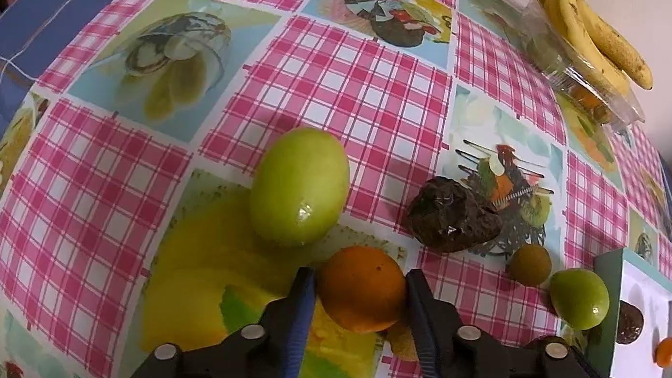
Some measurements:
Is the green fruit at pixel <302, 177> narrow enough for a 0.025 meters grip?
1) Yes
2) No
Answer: 2
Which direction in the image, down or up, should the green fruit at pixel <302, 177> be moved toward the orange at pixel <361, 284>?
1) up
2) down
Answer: 2
